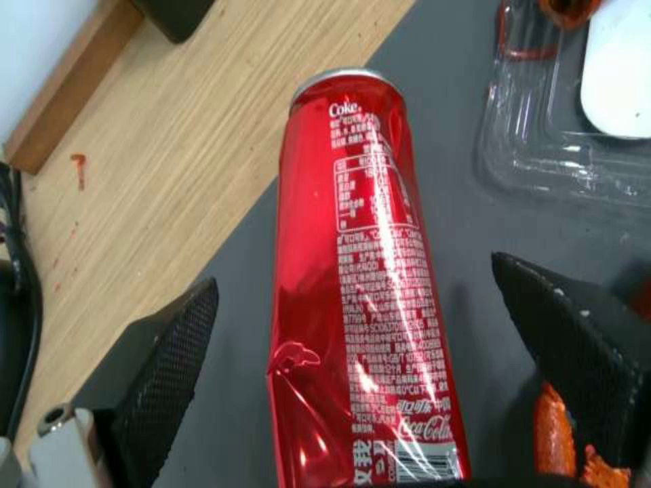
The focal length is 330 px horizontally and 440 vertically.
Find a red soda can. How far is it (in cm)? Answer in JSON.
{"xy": [365, 407], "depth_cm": 11.6}
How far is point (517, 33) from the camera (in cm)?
16.3
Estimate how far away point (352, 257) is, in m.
0.13
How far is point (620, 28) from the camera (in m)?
0.14
